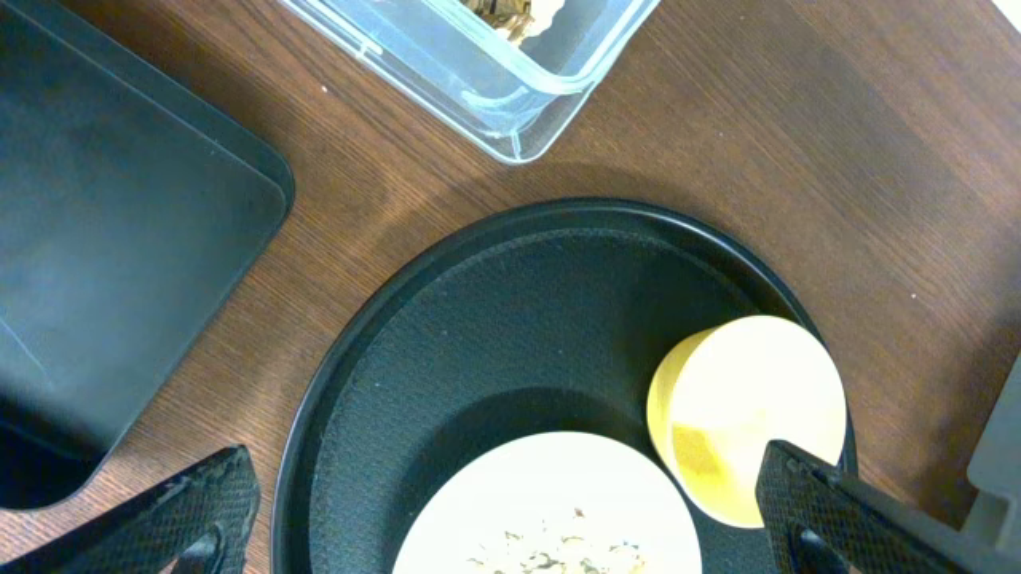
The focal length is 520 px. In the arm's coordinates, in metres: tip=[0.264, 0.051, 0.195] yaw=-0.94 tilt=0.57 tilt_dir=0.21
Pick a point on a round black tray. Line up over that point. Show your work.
Round black tray: at (508, 342)
Spot straight below the gripper: (416, 367)
Gap right in the image ≈ 0.053 m
Gap up in the image ≈ 0.015 m
Image right, in the arm's axes = (cos(yaw), sin(yaw)) = (cos(-0.94), sin(-0.94)) = (0.590, -0.808)
Image up, in the arm's axes = (-sin(yaw), cos(yaw)) = (0.808, 0.590)
Move = gap right × image right + gap up × image up = 0.053 × (0.590, -0.808) + 0.015 × (0.808, 0.590) = (0.043, -0.034) m
New position = tip + move = (0.264, 0.051) + (0.043, -0.034) = (0.307, 0.017) m
Distance to move = √(0.043² + (-0.034)²) = 0.055 m
Lined up to begin with (within 0.02 m)? 0.055 ≥ 0.02, so no
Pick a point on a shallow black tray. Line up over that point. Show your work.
Shallow black tray: at (147, 192)
Spot straight below the gripper: (416, 367)
Gap right in the image ≈ -0.137 m
Gap up in the image ≈ 0.090 m
Image right, in the arm's axes = (cos(yaw), sin(yaw)) = (cos(-0.94), sin(-0.94)) = (0.590, -0.808)
Image up, in the arm's axes = (-sin(yaw), cos(yaw)) = (0.808, 0.590)
Move = gap right × image right + gap up × image up = -0.137 × (0.590, -0.808) + 0.090 × (0.808, 0.590) = (-0.008, 0.164) m
New position = tip + move = (0.264, 0.051) + (-0.008, 0.164) = (0.256, 0.215) m
Distance to move = √((-0.008)² + 0.164²) = 0.164 m
Lined up to begin with (within 0.02 m)? 0.164 ≥ 0.02, so no
